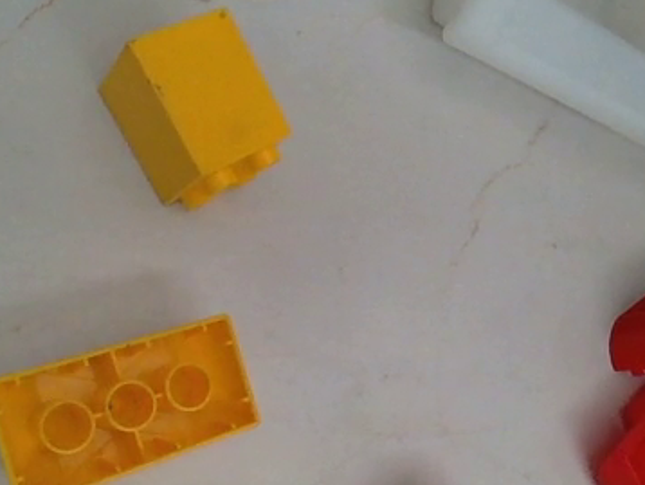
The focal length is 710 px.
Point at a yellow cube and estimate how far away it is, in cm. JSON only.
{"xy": [195, 103], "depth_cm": 18.3}
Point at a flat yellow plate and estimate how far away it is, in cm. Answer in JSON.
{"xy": [119, 411], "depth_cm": 17.6}
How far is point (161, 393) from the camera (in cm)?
18.2
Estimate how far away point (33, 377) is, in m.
0.17
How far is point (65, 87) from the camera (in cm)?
19.7
